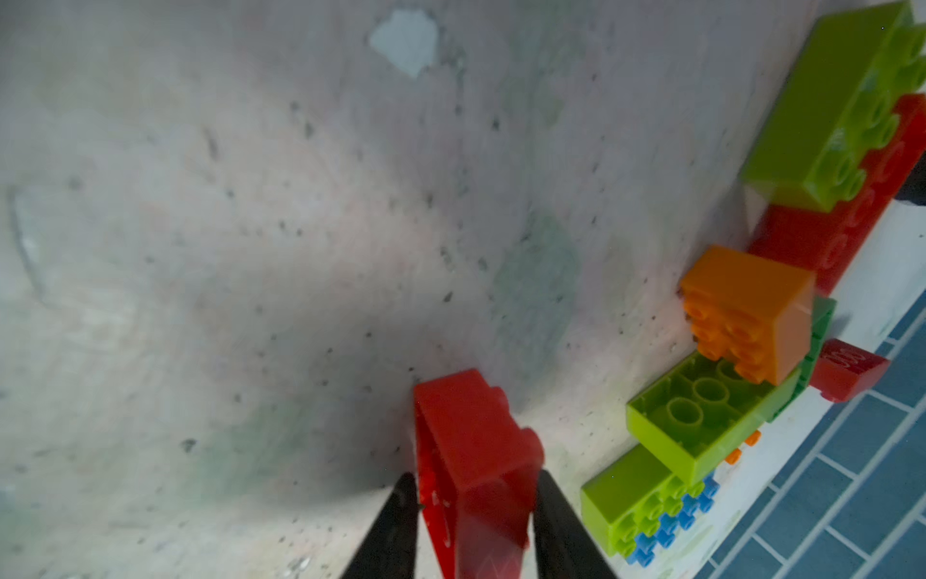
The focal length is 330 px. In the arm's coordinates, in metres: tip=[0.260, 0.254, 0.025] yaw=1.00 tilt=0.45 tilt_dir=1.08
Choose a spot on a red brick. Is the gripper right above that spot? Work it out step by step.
Red brick: at (476, 440)
Spot straight below the gripper: (469, 484)
Gap right in the image ≈ -0.003 m
Gap up in the image ≈ 0.027 m
Image right, in the arm's axes = (cos(yaw), sin(yaw)) = (cos(1.00), sin(1.00)) = (0.540, 0.841)
Image up, in the arm's axes = (-sin(yaw), cos(yaw)) = (-0.841, 0.540)
Move = gap right × image right + gap up × image up = -0.003 × (0.540, 0.841) + 0.027 × (-0.841, 0.540) = (-0.024, 0.012) m
Goal = tip + move = (0.260, 0.254) + (-0.024, 0.012) = (0.236, 0.266) m
Distance to move = √((-0.024)² + 0.012²) = 0.027 m
Lined up (within 0.02 m)? 0.027 ≥ 0.02, so no
